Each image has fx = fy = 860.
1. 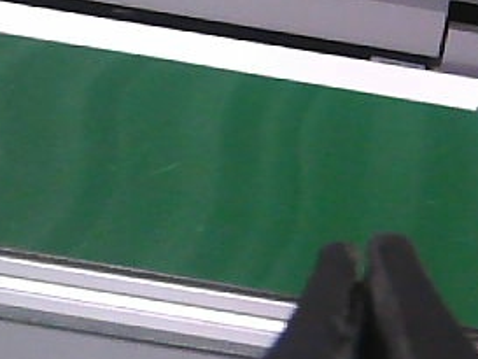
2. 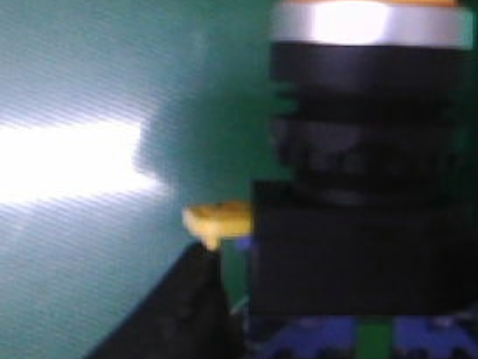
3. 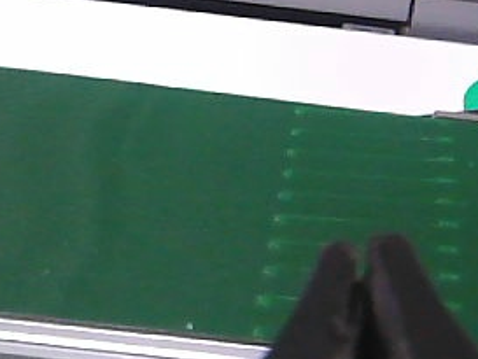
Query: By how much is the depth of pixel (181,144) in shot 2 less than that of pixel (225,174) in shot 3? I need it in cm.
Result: 23.4 centimetres
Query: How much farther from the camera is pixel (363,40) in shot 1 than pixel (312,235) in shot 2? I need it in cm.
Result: 48.1 centimetres
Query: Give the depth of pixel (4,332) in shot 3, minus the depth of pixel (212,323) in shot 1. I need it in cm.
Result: 5.4 centimetres
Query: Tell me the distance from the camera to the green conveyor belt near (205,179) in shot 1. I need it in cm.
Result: ~33.6 centimetres
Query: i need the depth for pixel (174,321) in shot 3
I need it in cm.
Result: ~34.0 centimetres
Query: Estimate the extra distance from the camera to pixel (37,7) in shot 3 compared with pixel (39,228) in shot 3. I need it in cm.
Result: ~24.6 centimetres
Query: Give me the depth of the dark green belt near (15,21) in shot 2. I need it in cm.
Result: ~16.3 centimetres
